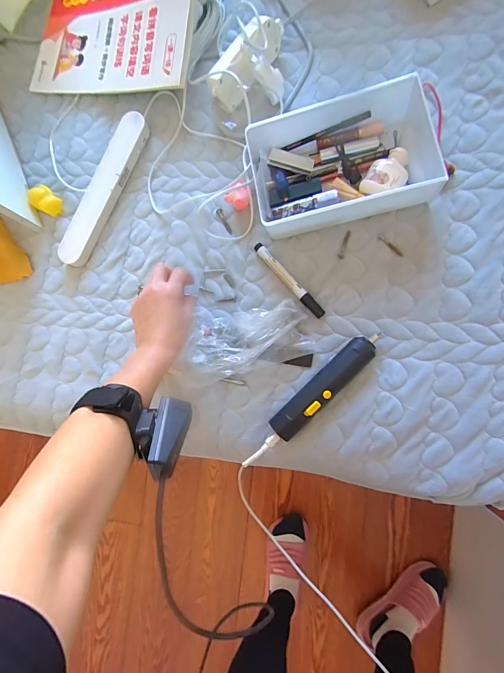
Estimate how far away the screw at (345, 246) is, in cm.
46.0
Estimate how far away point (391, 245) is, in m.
0.446
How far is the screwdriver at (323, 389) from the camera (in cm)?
42.9
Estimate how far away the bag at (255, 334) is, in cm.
43.7
